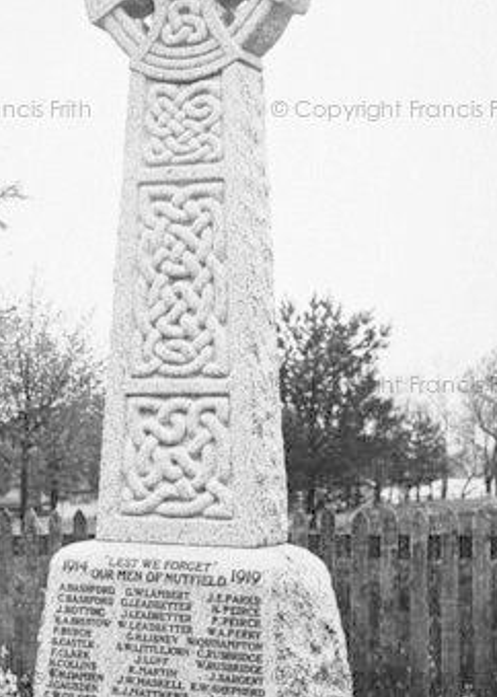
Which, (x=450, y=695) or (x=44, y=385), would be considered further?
(x=44, y=385)

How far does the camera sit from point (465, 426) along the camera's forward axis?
3601cm

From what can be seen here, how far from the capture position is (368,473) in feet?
65.3

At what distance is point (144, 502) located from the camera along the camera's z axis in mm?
5991

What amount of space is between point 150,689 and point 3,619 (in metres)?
3.28

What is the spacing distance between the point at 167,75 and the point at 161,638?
257 centimetres

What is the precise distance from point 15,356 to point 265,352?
735 inches

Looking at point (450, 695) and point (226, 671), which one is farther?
point (450, 695)

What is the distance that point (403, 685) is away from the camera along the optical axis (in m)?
7.62

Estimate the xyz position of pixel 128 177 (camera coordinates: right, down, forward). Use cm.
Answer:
(-56, -80, 626)

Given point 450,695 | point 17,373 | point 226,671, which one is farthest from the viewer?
point 17,373

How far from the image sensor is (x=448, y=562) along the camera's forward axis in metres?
7.50

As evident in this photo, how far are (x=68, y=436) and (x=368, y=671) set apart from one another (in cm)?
1661

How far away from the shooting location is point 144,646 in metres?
5.81

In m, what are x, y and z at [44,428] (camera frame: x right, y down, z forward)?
(-3.71, 1.45, 24.03)

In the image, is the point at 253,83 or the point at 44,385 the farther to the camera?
the point at 44,385

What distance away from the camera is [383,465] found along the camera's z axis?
20.9m

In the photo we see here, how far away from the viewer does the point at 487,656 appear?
7398mm

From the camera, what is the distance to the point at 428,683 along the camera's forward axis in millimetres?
7504

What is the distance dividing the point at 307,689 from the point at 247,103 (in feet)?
8.64

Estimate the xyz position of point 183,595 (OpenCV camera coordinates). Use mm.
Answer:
(-281, 1070, 5752)

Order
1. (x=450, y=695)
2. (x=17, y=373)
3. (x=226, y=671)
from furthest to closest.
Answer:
(x=17, y=373) → (x=450, y=695) → (x=226, y=671)

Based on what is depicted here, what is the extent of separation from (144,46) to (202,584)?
8.32 feet
